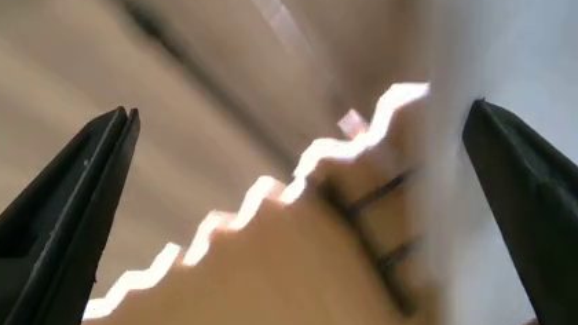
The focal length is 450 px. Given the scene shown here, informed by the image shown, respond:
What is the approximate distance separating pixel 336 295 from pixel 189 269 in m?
0.46

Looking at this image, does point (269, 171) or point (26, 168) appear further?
point (269, 171)

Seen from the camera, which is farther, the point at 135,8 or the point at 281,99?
the point at 281,99

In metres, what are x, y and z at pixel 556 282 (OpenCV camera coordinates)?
(0.065, 0.029, 0.113)

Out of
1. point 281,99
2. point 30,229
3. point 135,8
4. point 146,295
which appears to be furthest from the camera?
point 146,295

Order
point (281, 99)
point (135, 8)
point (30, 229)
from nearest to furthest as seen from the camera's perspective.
point (30, 229), point (135, 8), point (281, 99)

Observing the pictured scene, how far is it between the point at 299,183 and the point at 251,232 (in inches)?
7.64

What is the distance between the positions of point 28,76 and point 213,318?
0.79 metres

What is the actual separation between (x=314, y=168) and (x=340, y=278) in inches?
12.53

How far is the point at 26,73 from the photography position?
0.72 meters

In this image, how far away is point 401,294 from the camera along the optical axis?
1.05 metres

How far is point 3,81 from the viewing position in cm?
71.4

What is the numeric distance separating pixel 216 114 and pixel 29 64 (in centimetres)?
38.6

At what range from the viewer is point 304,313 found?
3.686 ft

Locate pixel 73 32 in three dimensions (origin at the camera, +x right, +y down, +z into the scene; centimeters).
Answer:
(-35.5, -21.4, 70.8)

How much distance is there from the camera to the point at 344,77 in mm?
1063

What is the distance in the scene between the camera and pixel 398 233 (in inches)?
43.35

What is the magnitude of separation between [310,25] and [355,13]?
0.10m

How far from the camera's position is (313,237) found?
3.921ft

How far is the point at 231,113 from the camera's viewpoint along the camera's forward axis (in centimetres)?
99.7

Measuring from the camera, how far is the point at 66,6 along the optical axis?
672 millimetres

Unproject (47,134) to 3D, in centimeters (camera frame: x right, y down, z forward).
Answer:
(-46.2, -5.4, 82.8)

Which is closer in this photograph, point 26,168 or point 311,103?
point 26,168
